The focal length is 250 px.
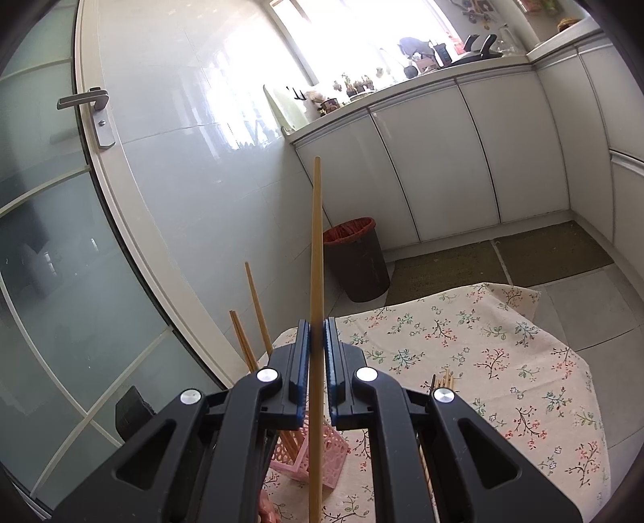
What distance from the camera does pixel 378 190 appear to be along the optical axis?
103.4cm

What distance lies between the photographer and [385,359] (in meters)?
0.368

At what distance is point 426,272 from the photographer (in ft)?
3.256

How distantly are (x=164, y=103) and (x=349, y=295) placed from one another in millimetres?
1033

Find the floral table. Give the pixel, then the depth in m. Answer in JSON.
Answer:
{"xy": [502, 362], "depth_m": 0.250}

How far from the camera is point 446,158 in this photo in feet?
2.749

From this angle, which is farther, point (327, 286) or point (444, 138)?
point (327, 286)

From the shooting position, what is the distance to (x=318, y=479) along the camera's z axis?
0.303 feet

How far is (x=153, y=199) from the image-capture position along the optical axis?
0.509 m

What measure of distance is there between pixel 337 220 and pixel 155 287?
0.941 m

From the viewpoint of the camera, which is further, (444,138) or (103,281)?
(444,138)

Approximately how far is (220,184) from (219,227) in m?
0.147

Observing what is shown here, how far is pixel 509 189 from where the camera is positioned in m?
0.770

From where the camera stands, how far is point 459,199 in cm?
89.9

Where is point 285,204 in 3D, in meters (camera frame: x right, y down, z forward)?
(-0.126, -0.249, 0.964)

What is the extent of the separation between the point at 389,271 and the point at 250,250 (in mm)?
673

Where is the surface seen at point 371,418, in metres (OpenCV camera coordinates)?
(0.017, 0.047, 0.065)

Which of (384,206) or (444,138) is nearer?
(444,138)
